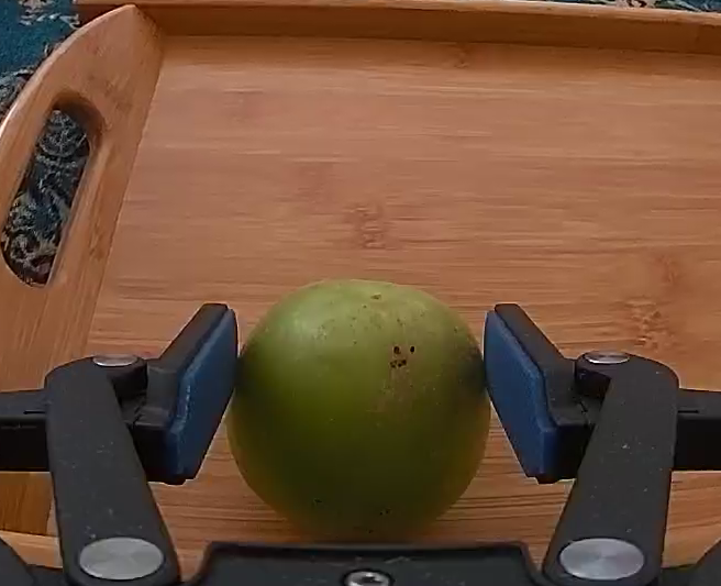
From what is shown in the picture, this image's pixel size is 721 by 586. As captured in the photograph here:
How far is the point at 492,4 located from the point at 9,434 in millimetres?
299

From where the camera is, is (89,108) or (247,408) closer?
(247,408)

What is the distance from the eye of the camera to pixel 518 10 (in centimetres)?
33.8

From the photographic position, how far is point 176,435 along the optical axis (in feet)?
0.341

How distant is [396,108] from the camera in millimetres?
312

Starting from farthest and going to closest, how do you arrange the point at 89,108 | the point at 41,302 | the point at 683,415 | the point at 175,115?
the point at 175,115 → the point at 89,108 → the point at 41,302 → the point at 683,415

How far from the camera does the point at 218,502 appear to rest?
197 millimetres

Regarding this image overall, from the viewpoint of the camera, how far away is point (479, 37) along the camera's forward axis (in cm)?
34.5

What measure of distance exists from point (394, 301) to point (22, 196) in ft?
0.555

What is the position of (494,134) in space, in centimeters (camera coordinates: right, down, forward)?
(5.0, -5.9, 30.3)

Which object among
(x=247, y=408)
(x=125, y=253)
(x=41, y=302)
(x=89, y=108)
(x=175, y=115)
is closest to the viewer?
(x=247, y=408)

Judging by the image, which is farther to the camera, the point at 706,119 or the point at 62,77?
the point at 706,119

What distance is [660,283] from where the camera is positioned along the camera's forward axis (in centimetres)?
25.6

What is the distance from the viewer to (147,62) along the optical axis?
12.48 inches

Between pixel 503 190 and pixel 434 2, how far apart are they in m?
0.105

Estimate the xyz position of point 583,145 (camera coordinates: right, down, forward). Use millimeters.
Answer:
(85, -54, 301)

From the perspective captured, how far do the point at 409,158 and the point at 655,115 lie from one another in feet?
0.359

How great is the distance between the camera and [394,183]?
284mm

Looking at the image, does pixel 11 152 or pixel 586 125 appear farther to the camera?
pixel 586 125

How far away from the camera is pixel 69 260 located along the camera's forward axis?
0.239m

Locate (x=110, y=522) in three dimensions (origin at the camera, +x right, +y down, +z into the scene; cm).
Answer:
(-2.2, 2.2, 7.1)

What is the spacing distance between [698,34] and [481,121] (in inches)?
5.03

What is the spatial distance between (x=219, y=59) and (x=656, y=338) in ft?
0.675
